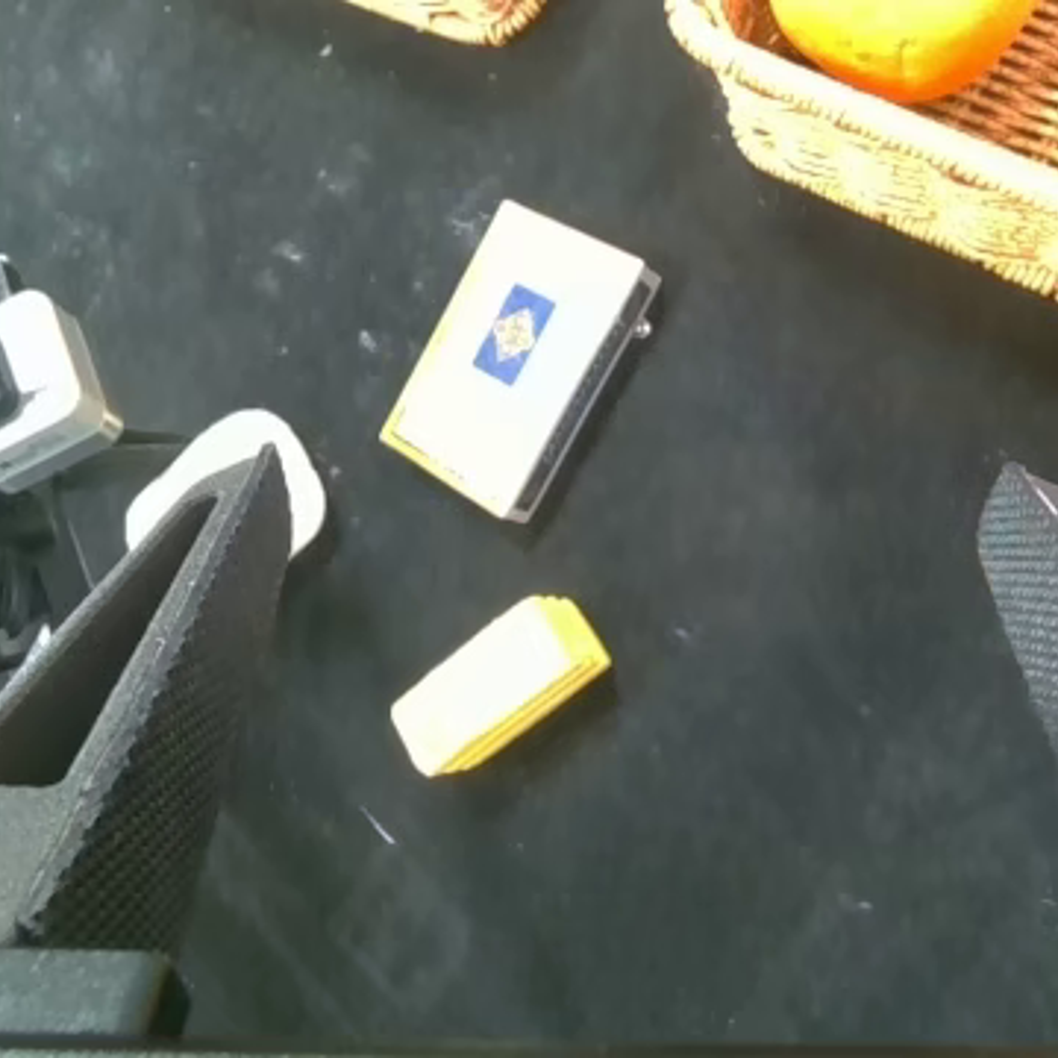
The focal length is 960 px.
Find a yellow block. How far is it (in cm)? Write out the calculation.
Pixel: (498, 686)
Edge pixels: (408, 754), (585, 618)
Span in pixels = sqrt((585 - 408)^2 + (754 - 618)^2) = 223 px
True span: about 7.2 cm
Distance = focal length * true span / span in pixels = 960 * 7.2 / 223 = 31.0 cm
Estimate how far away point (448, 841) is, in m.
0.337
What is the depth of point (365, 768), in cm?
35.6
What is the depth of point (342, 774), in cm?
36.0
